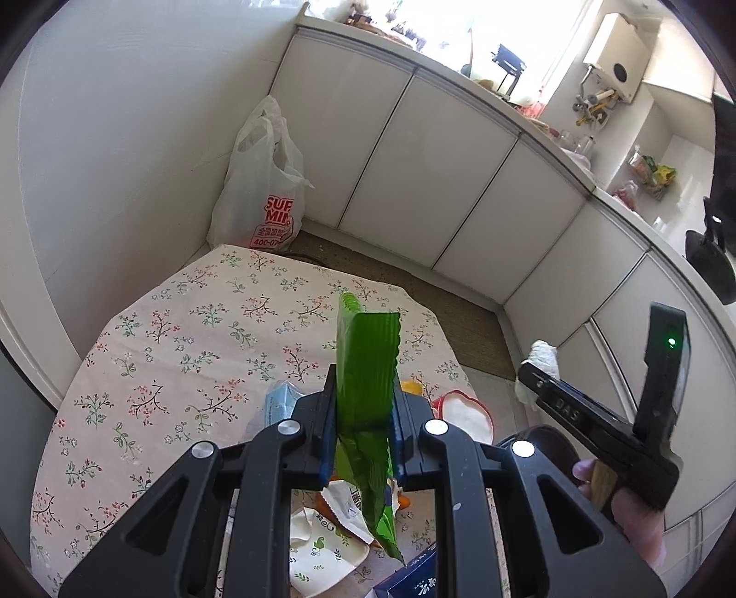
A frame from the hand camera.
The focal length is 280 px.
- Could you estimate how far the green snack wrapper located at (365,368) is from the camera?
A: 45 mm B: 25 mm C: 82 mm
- C
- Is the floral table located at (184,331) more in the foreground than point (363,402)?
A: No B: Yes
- A
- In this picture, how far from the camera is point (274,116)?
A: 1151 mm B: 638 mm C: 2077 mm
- B
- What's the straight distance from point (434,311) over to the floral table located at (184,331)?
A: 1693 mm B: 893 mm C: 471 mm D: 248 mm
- B
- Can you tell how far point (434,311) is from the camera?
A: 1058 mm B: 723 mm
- A
